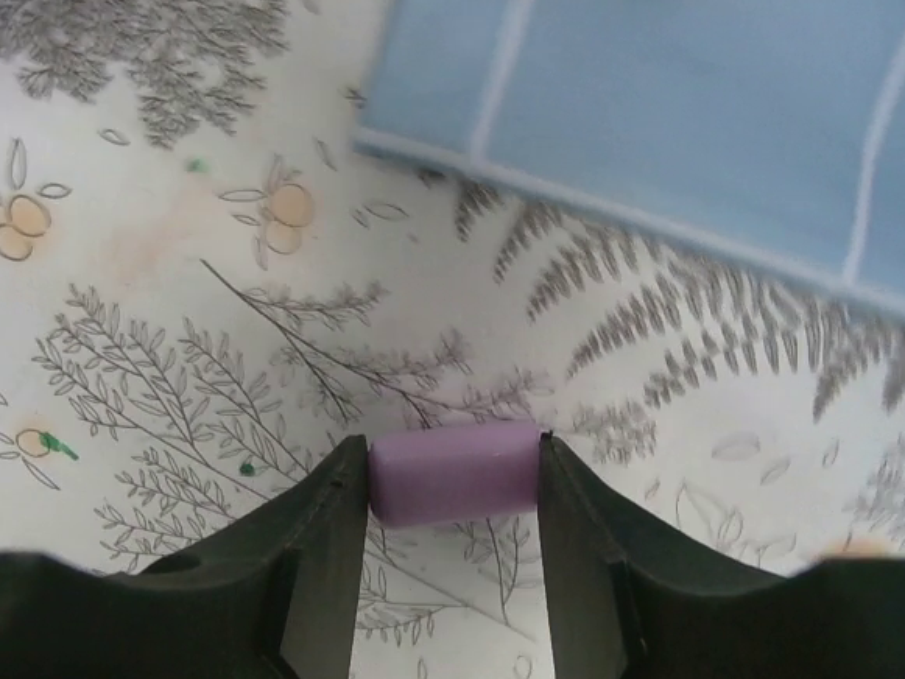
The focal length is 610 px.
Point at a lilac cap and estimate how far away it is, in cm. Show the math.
Position in the image: (446, 474)
Edges: (451, 426), (460, 519)
Size in pixels = √((460 - 451)² + (519 - 426)²) = 93 px
Actual size ≈ 2.2 cm
Depth = focal length × actual size / size in pixels = 610 × 2.2 / 93 = 14.4 cm
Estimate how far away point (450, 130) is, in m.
0.12
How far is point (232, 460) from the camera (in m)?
0.16
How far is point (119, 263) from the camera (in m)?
0.14
